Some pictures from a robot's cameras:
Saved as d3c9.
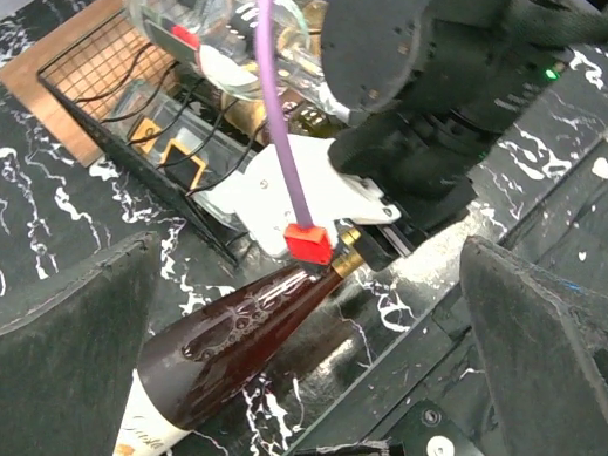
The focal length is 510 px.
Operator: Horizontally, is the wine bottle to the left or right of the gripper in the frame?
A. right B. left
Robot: B. left
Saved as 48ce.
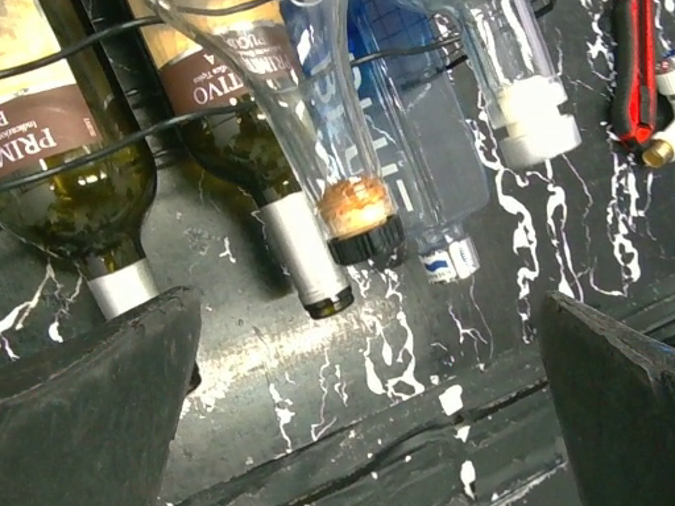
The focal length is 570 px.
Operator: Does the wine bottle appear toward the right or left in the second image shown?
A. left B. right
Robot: A. left
